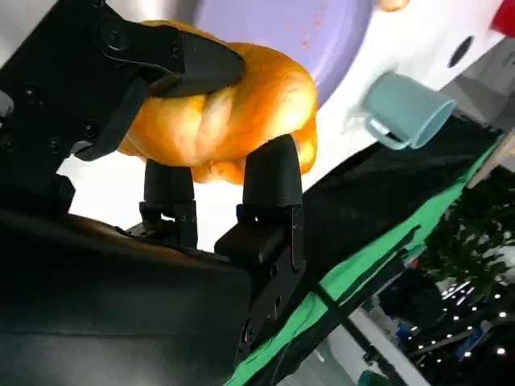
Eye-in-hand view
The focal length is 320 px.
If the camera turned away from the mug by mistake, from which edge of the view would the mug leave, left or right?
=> right
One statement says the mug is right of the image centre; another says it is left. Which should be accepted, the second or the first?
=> the first
